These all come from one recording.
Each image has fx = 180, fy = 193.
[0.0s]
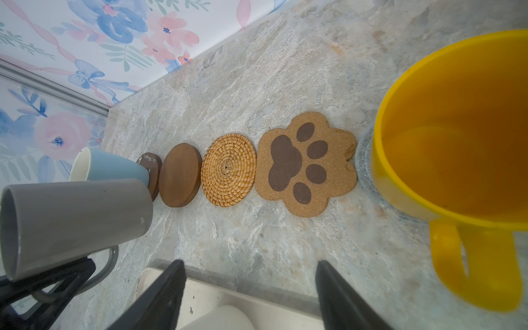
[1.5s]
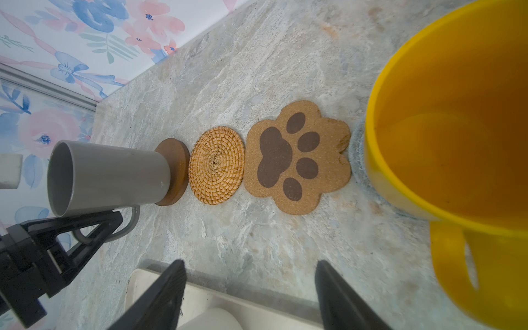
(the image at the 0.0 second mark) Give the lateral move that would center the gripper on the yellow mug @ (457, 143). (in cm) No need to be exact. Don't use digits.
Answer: seventeen centimetres right
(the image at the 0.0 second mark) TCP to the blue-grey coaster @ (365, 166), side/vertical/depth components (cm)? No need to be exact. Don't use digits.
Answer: twelve centimetres right, zero centimetres up, ten centimetres forward
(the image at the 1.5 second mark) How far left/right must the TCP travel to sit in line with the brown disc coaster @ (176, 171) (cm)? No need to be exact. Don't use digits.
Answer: eleven centimetres left
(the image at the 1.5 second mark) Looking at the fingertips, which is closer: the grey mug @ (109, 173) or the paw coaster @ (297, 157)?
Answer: the paw coaster
